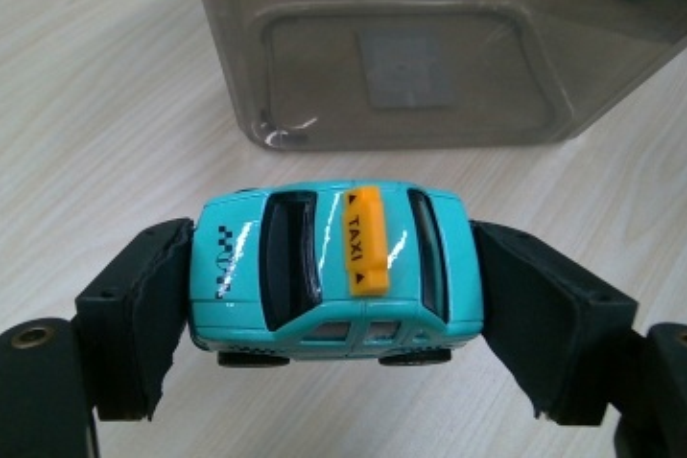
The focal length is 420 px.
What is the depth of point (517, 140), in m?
0.237
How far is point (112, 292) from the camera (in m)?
0.065
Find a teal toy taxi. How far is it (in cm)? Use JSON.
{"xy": [331, 273], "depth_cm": 7.7}
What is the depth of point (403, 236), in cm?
8.1
